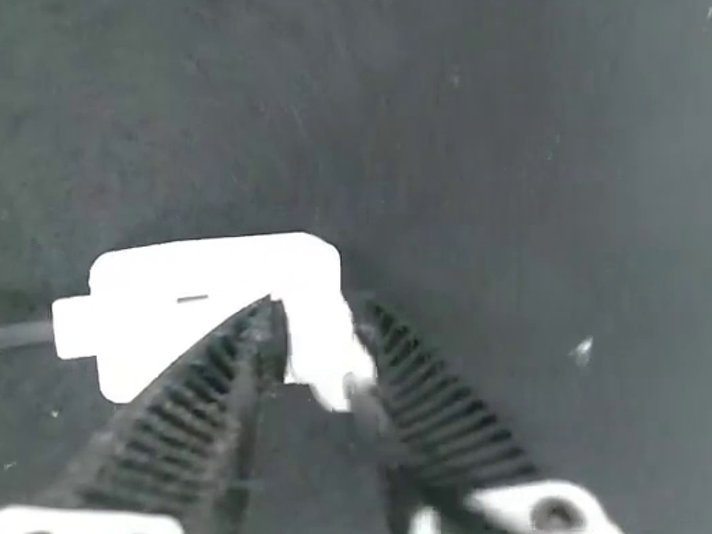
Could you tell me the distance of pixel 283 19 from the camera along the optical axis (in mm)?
127

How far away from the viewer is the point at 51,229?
0.120 m

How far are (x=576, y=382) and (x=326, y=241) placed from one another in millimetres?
85

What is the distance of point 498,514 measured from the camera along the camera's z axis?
0.258 ft

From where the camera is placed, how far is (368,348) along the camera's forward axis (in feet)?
0.379

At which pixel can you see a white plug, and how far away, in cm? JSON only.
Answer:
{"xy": [191, 294], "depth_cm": 12.8}

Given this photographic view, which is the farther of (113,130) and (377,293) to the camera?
(377,293)

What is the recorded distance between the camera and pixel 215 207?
0.429 feet

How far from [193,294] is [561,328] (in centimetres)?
9.9

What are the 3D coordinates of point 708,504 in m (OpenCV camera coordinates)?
(0.113, 0.076, 0.205)

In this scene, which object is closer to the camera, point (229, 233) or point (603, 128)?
point (229, 233)

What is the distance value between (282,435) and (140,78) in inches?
3.34

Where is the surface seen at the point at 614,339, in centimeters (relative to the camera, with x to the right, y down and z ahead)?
(7.2, 2.0, 17.6)

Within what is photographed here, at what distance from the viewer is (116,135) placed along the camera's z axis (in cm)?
12.0

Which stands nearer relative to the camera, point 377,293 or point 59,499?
point 59,499

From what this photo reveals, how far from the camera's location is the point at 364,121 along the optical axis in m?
0.138

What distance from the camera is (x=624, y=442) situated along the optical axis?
0.186 meters

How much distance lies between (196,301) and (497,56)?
0.293 ft
